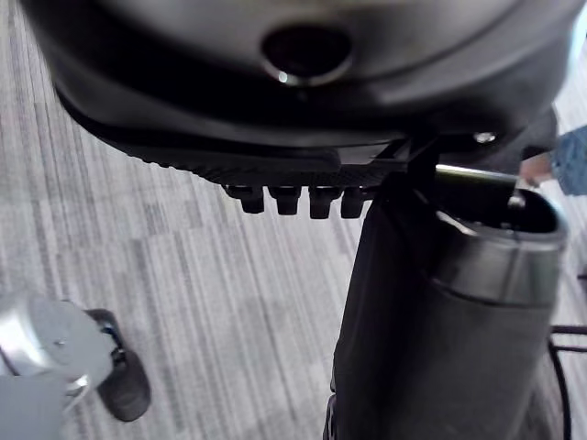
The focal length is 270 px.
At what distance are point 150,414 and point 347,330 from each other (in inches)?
24.91

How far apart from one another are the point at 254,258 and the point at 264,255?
2.7cm

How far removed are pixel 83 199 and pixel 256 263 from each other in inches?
14.93

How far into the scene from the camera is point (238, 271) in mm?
633

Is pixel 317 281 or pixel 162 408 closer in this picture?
pixel 162 408

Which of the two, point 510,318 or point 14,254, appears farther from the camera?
point 14,254

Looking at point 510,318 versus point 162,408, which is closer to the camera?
point 510,318

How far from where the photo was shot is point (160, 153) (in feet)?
0.201

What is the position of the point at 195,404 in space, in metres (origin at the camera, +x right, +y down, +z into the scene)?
(-0.221, 0.342, 0.549)

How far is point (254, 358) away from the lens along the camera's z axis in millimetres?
608

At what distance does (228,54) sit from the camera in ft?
0.138

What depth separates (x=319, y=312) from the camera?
68.5 centimetres

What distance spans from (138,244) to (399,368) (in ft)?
2.099

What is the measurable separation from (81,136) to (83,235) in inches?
8.61

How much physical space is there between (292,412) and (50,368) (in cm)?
50.6

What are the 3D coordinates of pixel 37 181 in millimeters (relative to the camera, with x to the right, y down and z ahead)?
(-539, -105, 542)

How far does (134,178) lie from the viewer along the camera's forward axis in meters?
0.599

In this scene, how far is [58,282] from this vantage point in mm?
516

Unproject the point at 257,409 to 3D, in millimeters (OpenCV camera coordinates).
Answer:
(-104, 377, 589)

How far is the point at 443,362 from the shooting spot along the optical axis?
48 mm

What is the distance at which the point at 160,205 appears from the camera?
605mm
